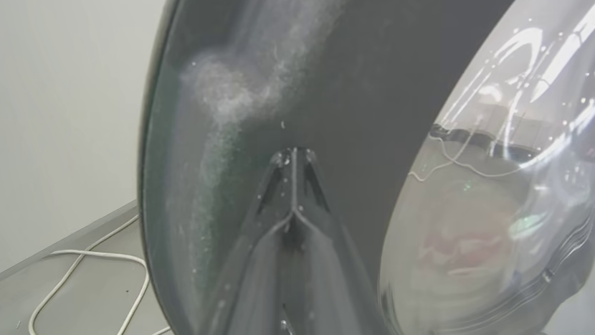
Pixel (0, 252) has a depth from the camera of 772mm.
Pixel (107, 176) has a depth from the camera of 834mm.
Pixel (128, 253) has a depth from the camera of 867mm.
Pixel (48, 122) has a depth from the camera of 703mm.
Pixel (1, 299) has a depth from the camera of 776mm.
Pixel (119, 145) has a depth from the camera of 815mm.
